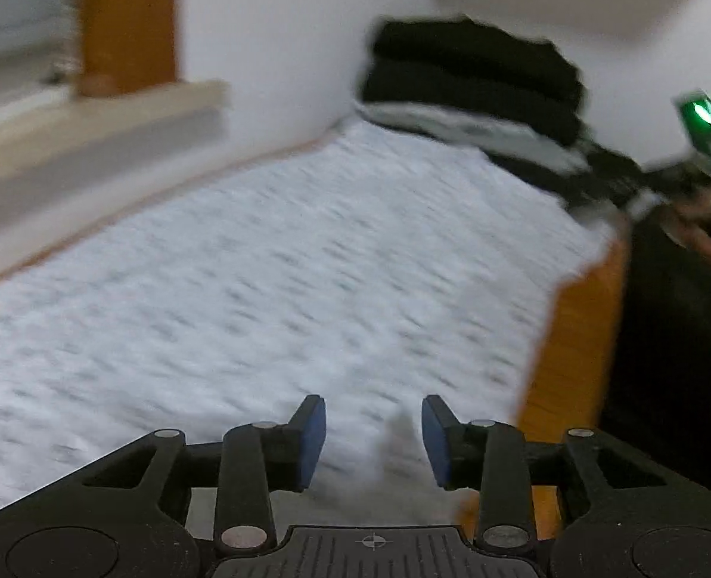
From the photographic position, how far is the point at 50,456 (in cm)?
16.2

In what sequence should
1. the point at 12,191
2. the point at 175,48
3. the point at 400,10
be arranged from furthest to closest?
the point at 400,10, the point at 175,48, the point at 12,191

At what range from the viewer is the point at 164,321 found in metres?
0.25

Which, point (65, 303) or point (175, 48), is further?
point (175, 48)

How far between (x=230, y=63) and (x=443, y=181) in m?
0.28

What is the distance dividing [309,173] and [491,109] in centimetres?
27.5

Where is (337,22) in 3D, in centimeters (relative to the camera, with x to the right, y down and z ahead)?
(-2.9, -37.4, 55.0)

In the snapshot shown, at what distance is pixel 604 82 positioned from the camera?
655mm

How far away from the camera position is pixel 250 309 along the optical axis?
26.7 centimetres

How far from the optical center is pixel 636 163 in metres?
0.66

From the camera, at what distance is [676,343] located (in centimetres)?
49.2

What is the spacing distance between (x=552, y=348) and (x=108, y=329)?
273 millimetres

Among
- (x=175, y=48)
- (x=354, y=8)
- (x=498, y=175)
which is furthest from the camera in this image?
(x=354, y=8)

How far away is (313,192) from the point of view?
432mm

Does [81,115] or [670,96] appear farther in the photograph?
[670,96]

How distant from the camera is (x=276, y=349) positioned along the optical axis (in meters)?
0.24

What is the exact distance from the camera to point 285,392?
0.692 feet

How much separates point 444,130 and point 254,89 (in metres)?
0.27

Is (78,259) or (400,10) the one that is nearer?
(78,259)

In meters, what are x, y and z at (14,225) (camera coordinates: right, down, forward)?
(-0.301, -0.056, 0.304)

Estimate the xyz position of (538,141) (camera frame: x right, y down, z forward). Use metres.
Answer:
(0.244, -0.200, 0.543)

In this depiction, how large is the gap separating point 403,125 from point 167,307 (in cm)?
47.3

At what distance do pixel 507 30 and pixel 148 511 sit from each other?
0.90 m
